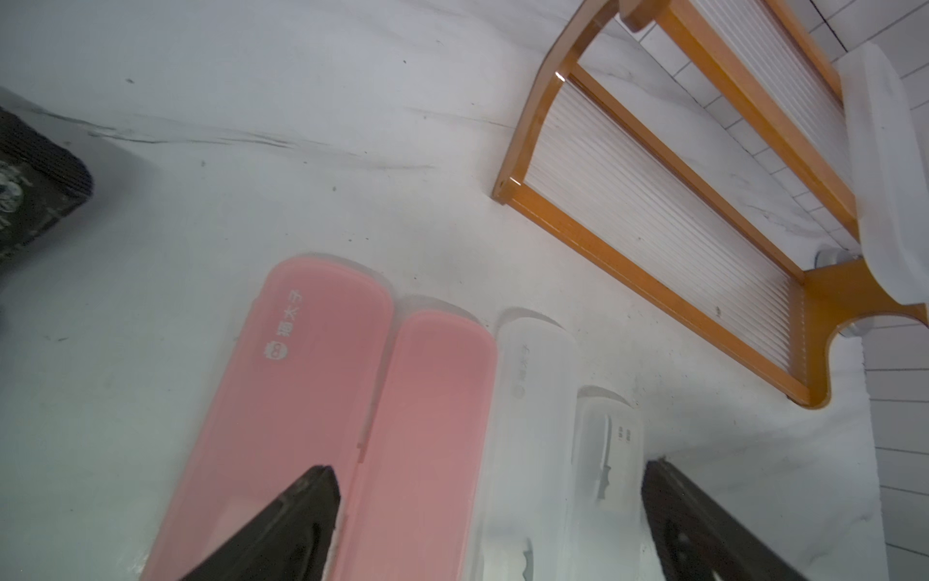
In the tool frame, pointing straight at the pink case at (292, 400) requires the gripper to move down.
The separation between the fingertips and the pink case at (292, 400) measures 13 cm.
